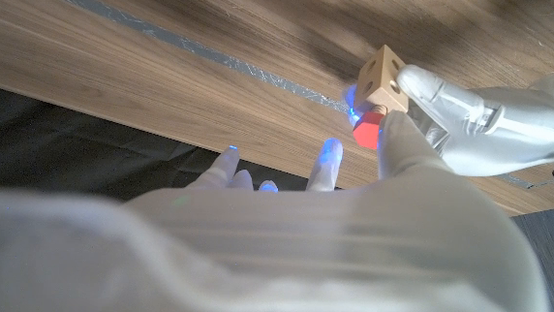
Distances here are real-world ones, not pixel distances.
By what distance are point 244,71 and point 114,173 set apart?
335 mm

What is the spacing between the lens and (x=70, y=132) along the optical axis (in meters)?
0.446

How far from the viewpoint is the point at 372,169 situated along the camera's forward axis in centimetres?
51.3

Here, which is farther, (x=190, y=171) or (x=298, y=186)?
(x=298, y=186)

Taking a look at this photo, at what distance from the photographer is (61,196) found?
391 millimetres

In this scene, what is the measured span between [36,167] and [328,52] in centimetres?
53.1

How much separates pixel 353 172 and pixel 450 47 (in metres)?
0.323

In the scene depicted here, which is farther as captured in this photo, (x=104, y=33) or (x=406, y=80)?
(x=104, y=33)

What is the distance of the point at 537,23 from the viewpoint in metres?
0.228

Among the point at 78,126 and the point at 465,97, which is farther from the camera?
the point at 78,126

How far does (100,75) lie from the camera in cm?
37.1

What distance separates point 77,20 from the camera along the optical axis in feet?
0.979

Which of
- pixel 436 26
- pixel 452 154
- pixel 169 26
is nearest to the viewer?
pixel 452 154

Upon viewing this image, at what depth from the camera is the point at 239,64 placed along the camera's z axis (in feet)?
1.050

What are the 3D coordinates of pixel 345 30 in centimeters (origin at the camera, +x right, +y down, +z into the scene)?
(8.2, -13.8, 26.2)

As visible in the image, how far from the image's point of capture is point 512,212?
634 mm

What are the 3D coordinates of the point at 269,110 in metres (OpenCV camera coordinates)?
(-0.012, -0.073, 0.391)

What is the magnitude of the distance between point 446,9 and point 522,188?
0.563 m

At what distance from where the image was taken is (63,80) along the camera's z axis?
39.3 cm

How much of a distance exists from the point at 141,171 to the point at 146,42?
256mm

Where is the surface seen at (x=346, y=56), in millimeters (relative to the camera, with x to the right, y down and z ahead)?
(92, -120, 288)

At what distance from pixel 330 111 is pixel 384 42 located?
0.129 meters

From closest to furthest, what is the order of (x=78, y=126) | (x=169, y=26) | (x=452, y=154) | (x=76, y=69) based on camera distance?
1. (x=452, y=154)
2. (x=169, y=26)
3. (x=76, y=69)
4. (x=78, y=126)
